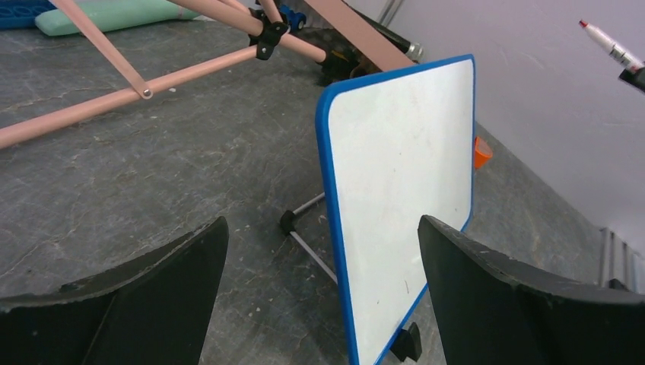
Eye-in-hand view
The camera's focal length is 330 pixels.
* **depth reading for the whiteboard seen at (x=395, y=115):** 23.0 centimetres
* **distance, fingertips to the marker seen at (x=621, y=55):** 34.3 centimetres
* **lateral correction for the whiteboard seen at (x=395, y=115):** 4.9 centimetres right
